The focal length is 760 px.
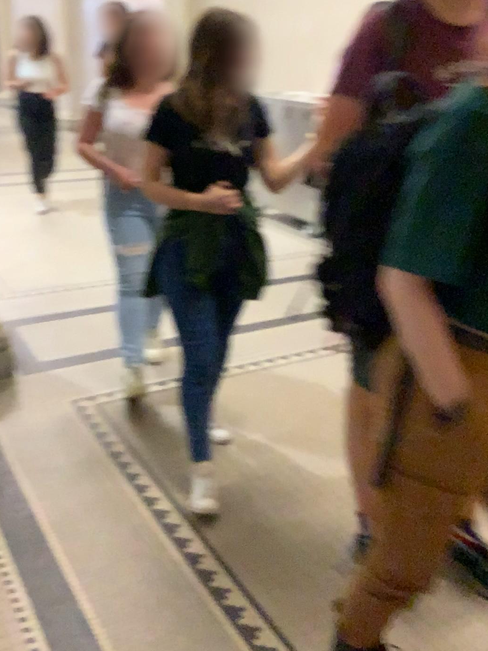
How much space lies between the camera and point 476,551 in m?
2.13

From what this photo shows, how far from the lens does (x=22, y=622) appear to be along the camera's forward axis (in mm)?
1984

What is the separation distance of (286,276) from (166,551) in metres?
2.79

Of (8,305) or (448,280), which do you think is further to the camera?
(8,305)

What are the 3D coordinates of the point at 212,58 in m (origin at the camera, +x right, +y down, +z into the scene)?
(-0.09, -0.77, 2.15)

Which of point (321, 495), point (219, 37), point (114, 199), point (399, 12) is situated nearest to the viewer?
point (399, 12)

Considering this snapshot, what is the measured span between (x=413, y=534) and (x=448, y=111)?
0.74 metres

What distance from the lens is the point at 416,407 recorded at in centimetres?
127

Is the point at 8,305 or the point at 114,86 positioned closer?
the point at 114,86

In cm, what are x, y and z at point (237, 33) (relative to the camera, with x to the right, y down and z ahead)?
(-2, -85, 215)

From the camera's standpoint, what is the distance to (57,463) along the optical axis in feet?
8.84

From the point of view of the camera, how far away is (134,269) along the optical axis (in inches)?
123

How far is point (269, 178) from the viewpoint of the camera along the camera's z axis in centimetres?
239

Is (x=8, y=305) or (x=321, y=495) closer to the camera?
(x=321, y=495)

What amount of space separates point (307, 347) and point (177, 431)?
1043mm

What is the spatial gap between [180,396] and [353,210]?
1.33m

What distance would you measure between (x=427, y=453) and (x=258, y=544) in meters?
1.15

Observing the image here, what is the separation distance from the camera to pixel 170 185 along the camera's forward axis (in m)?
2.36

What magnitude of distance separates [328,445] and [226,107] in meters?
1.31

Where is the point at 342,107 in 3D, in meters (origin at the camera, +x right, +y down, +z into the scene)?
(0.22, -0.49, 1.68)

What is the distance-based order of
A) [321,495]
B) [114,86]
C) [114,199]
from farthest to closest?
[114,199] → [114,86] → [321,495]

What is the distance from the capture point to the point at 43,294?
4279 millimetres

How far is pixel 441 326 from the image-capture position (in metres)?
1.21
